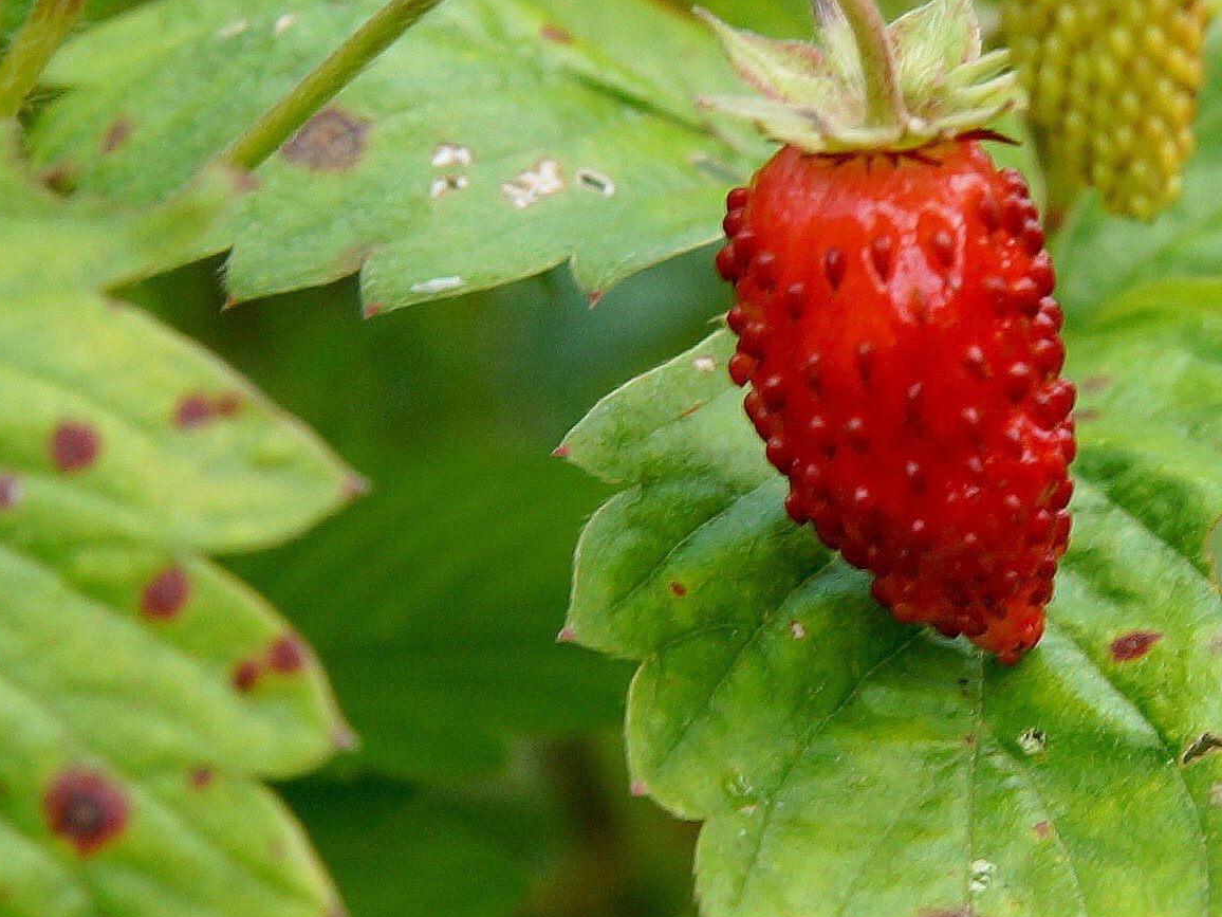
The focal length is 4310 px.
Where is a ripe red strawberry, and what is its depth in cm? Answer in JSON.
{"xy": [904, 325], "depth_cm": 12.1}
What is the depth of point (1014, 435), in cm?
12.3
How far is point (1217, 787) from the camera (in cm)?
12.6
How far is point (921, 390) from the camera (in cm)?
12.2
